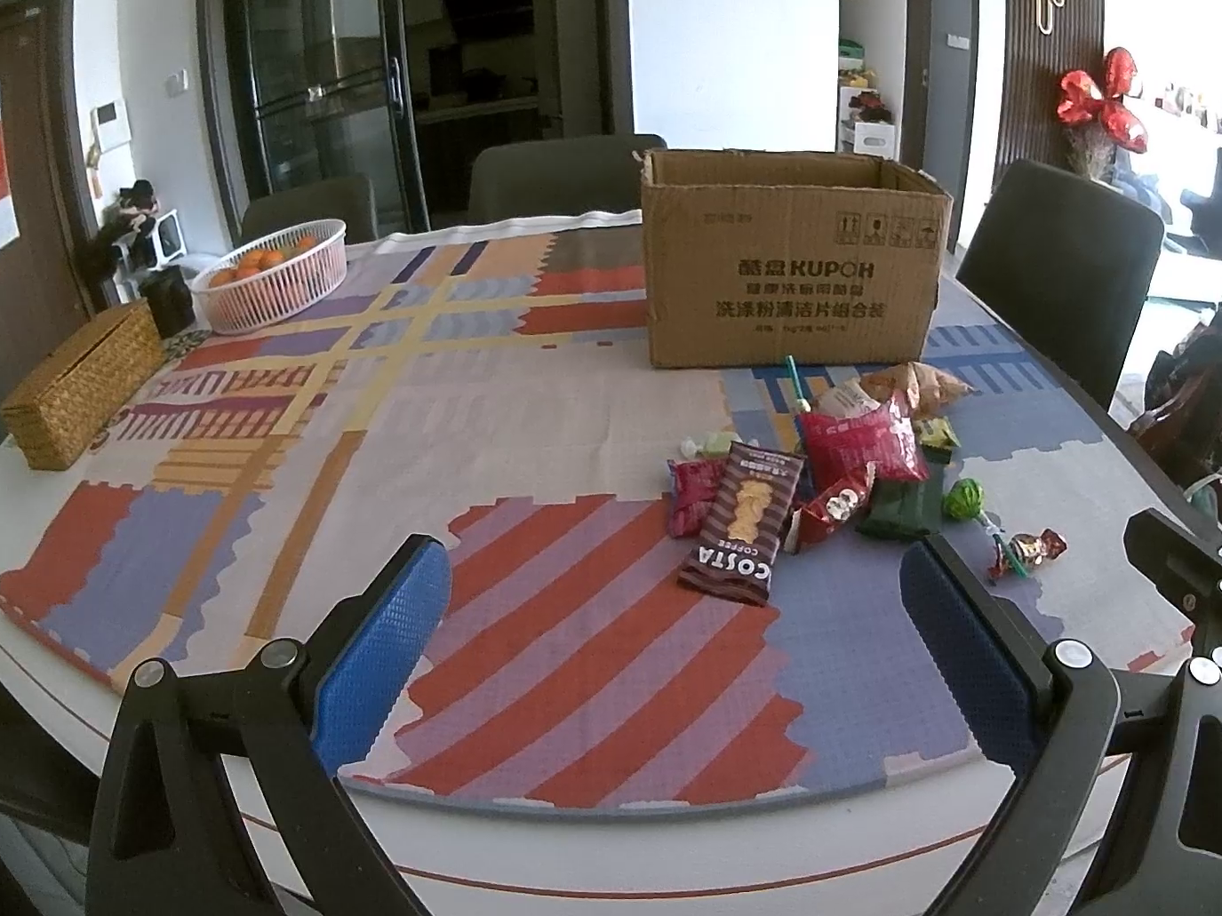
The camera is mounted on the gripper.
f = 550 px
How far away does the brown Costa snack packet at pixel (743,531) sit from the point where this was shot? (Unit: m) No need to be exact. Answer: 0.28
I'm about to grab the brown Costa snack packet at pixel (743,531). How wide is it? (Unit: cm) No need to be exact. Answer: 4
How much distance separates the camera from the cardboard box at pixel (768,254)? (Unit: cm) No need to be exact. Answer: 38
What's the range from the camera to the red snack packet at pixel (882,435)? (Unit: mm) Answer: 294
